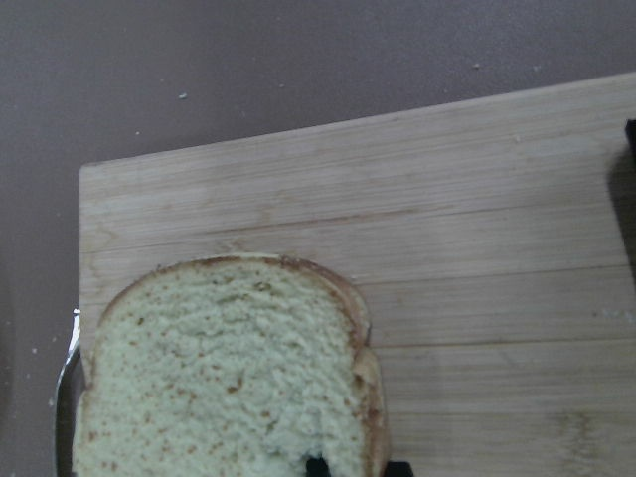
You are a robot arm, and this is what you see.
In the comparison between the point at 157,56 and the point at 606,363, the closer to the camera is the point at 606,363.
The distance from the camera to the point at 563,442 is 6 inches.
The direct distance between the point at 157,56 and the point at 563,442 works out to 9 inches.
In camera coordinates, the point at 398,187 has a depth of 7 inches.
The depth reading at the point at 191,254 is 7 inches.
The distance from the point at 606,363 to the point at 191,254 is 6 inches.
